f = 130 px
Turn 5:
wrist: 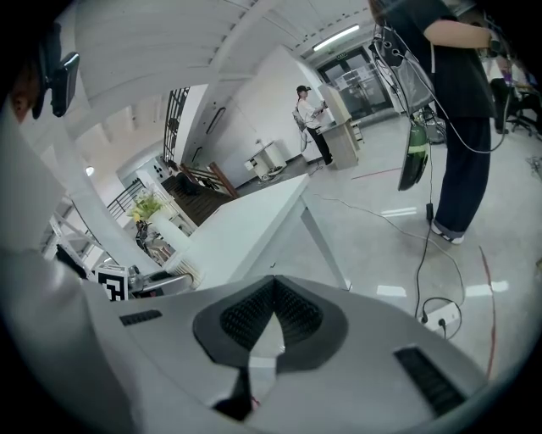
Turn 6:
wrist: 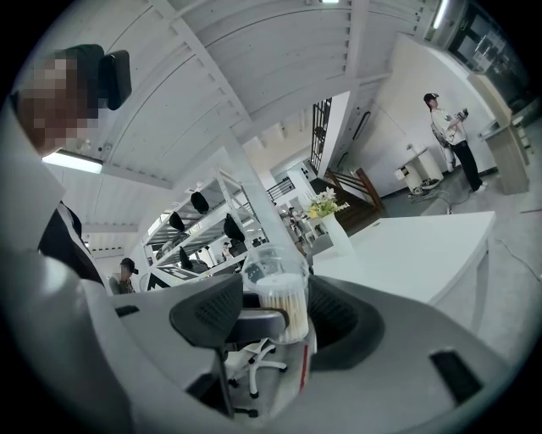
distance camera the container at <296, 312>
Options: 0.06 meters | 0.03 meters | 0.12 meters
0.12 meters
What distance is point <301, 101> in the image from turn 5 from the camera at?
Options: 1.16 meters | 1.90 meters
1.90 meters
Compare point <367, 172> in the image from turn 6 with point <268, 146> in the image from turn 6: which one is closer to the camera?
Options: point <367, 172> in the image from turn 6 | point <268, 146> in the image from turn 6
point <367, 172> in the image from turn 6
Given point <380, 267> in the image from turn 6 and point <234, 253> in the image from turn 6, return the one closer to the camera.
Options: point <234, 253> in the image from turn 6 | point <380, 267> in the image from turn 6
point <380, 267> in the image from turn 6
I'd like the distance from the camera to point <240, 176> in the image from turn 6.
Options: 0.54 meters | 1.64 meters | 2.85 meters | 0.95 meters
1.64 meters
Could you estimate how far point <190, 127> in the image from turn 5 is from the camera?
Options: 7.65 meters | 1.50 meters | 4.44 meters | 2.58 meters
2.58 meters
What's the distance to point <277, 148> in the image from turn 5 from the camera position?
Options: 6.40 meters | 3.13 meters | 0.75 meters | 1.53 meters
3.13 meters
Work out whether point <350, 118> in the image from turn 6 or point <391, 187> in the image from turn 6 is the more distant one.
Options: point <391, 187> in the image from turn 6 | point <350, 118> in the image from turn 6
point <391, 187> in the image from turn 6
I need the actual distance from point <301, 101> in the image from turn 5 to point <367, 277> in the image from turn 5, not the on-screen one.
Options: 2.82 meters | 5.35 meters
2.82 meters
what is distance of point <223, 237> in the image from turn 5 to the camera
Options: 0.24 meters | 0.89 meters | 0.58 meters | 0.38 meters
0.38 meters
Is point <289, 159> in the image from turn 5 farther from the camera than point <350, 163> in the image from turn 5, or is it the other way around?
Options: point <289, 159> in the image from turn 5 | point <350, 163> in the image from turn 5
point <289, 159> in the image from turn 5
